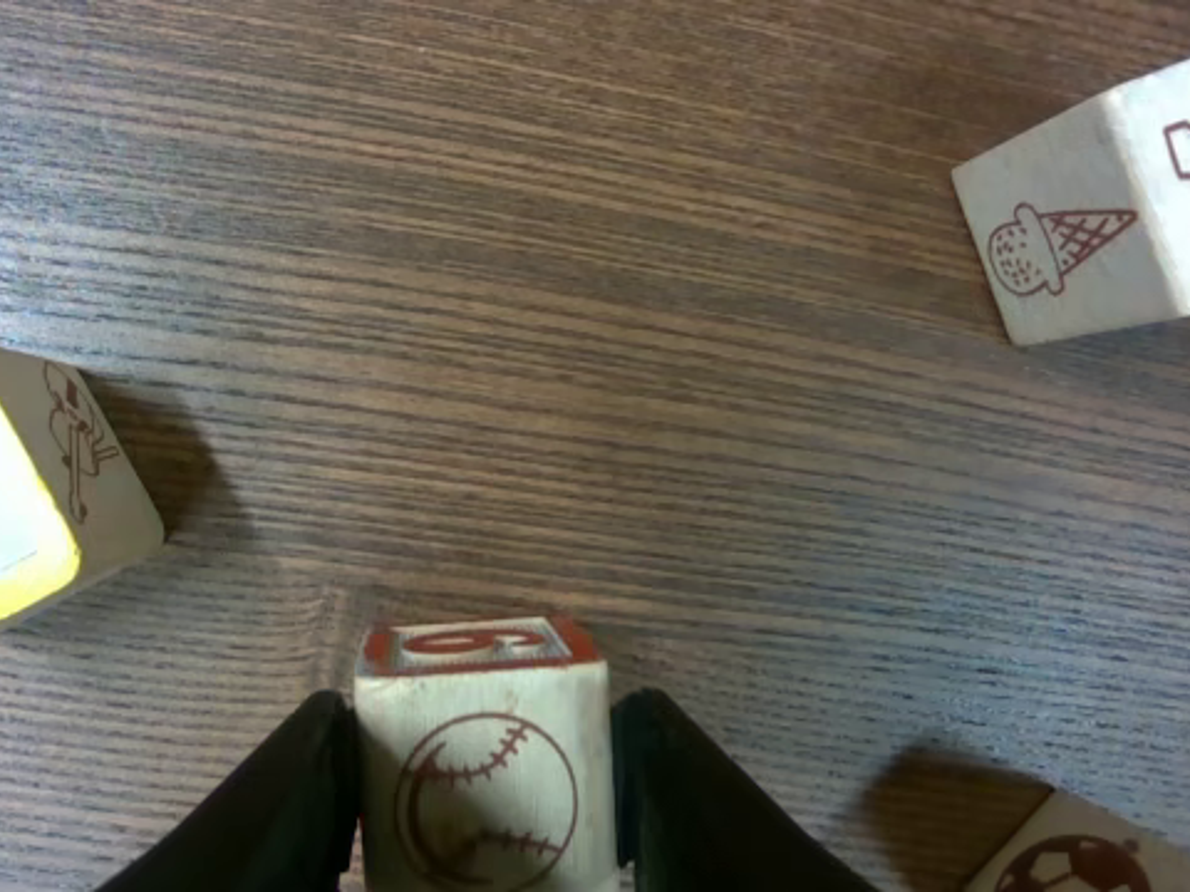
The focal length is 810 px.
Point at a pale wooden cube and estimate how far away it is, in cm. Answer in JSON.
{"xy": [479, 692], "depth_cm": 9.1}
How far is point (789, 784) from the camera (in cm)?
12.6
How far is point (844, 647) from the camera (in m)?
0.127
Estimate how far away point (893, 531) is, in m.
0.128
